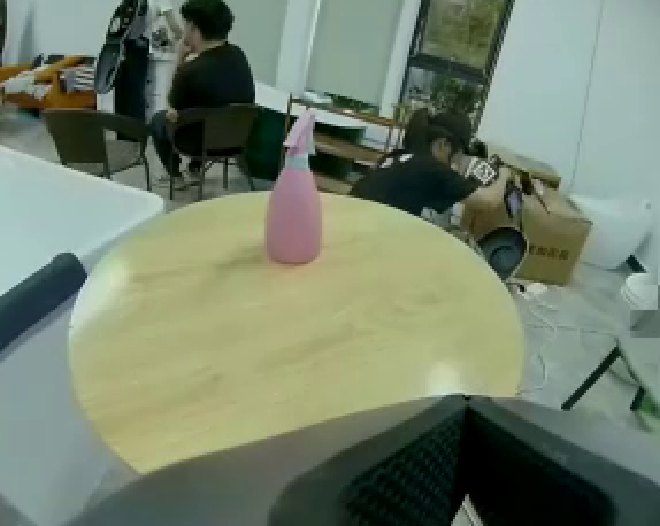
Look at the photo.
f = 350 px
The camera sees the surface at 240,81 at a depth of 1.65 m.
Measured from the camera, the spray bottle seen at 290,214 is 0.46 m away.
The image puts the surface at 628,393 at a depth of 1.09 m.
